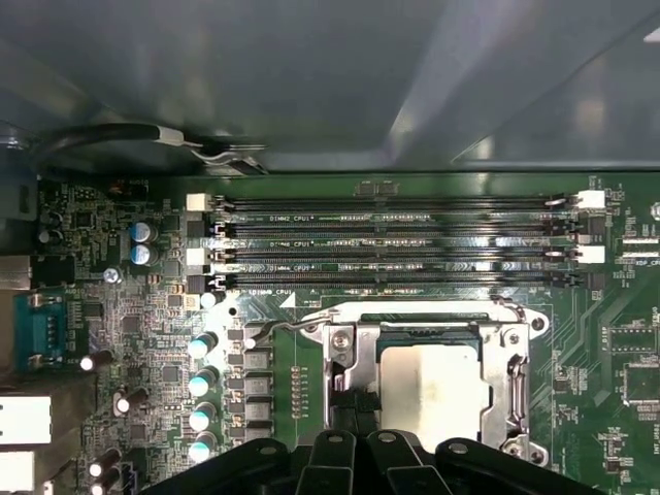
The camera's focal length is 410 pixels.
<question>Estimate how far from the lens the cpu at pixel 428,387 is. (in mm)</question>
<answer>163 millimetres</answer>
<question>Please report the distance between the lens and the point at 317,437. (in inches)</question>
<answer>4.4 inches</answer>
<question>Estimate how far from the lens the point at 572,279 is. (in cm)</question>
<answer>15.6 centimetres</answer>
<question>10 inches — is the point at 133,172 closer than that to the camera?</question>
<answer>yes</answer>
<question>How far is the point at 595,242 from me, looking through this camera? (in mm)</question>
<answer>154 millimetres</answer>
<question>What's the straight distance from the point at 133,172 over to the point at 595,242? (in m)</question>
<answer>0.185 metres</answer>
